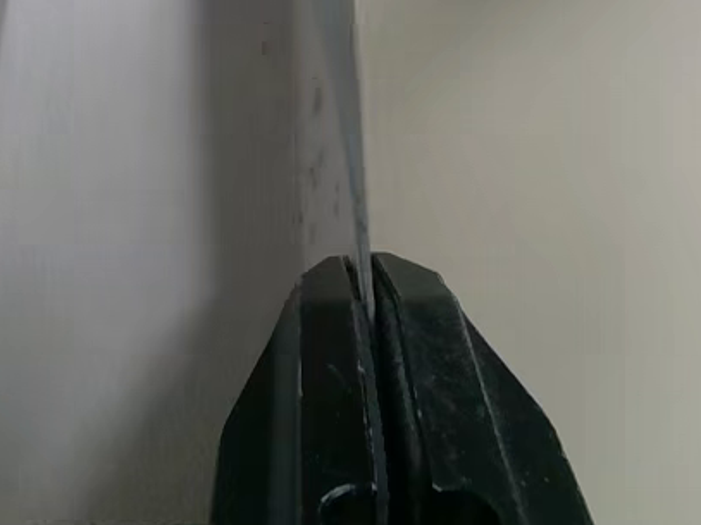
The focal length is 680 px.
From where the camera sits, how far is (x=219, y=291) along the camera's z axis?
4.06 inches

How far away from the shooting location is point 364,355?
0.231 feet

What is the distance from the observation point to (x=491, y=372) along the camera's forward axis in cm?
7.0

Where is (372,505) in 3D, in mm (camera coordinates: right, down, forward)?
(2, 21, 60)

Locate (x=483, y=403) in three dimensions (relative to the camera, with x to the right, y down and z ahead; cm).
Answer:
(1.2, 1.3, 6.6)

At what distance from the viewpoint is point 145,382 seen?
0.095 meters

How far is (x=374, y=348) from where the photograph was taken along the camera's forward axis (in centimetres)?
7.5

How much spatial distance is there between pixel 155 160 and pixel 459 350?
0.213 ft

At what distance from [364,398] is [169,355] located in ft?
0.137

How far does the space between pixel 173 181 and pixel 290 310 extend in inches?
1.74

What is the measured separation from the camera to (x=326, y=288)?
0.262ft

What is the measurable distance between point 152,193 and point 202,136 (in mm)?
14

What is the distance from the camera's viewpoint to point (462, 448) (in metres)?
0.062

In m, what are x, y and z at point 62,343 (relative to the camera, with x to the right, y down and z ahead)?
(-0.041, 0.012, 0.096)

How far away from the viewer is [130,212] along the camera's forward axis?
0.107 m

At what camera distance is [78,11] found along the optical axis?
12.1 cm
